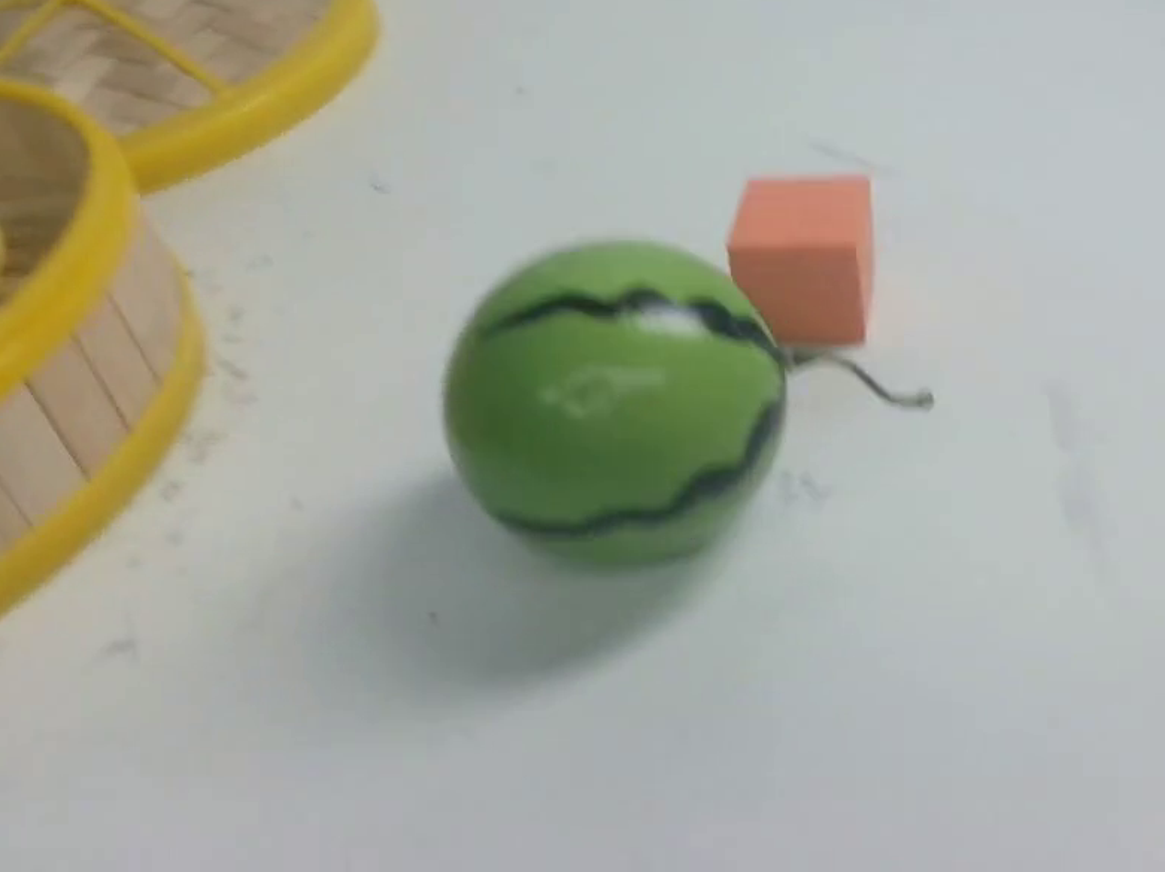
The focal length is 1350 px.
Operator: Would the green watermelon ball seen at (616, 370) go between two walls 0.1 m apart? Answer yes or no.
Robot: Yes
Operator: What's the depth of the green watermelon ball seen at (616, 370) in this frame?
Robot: Approx. 27.0 cm
